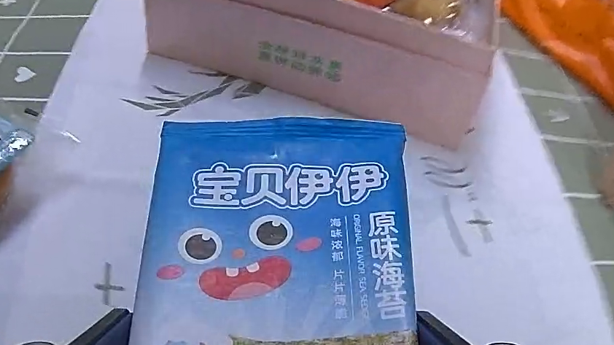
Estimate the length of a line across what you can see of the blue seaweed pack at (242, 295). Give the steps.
Physical span ≈ 6.6 cm
Edges: (135, 298), (412, 292)
Span in the image = sqrt((412 - 135)^2 + (298 - 292)^2) = 277 px
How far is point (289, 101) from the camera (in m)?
0.291
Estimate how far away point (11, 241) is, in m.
0.219
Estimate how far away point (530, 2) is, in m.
0.362
